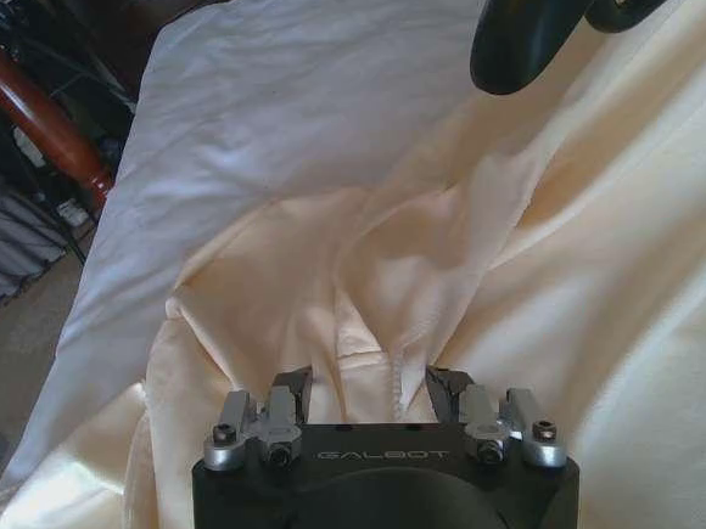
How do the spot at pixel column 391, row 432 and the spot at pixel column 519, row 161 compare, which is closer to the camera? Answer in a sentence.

The spot at pixel column 391, row 432 is the nearer one.

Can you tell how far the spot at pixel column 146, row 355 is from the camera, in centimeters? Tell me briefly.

Estimated at 33.3 cm.

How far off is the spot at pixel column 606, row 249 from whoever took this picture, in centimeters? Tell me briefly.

Somewhere near 24.9 cm.

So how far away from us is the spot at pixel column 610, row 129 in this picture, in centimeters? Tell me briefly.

Estimated at 25.6 cm.

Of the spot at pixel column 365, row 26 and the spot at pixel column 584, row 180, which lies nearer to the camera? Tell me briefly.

Closer: the spot at pixel column 584, row 180

